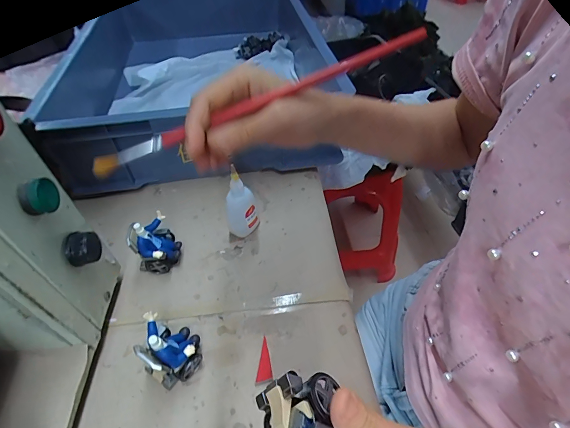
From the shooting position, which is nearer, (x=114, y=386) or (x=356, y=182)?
(x=114, y=386)

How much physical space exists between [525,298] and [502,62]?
6.77 inches

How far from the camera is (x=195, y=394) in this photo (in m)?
0.308

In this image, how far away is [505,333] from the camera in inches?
9.49

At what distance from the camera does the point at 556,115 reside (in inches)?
7.68

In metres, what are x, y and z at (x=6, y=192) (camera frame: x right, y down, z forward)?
(-0.202, -0.015, 0.245)

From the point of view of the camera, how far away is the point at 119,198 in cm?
49.2

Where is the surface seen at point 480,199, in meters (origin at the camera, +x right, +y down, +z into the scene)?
(0.140, -0.011, 0.241)

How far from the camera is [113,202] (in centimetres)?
49.1

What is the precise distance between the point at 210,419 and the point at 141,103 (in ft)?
1.860

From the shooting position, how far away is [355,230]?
1355mm

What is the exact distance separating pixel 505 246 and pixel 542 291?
3.4 cm

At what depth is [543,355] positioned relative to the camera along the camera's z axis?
0.699ft

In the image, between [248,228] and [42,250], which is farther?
[248,228]

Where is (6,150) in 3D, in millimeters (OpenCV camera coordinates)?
(-203, -46, 246)

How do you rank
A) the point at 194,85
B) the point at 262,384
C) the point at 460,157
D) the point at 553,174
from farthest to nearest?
the point at 194,85
the point at 460,157
the point at 262,384
the point at 553,174

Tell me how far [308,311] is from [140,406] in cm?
17.9

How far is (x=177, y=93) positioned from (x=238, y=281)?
1.481 feet

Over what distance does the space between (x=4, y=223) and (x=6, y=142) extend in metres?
0.059

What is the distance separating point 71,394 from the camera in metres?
0.289

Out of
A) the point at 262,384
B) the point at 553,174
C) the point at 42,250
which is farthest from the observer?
the point at 262,384

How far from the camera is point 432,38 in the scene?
2108mm

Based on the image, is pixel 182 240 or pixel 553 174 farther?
pixel 182 240
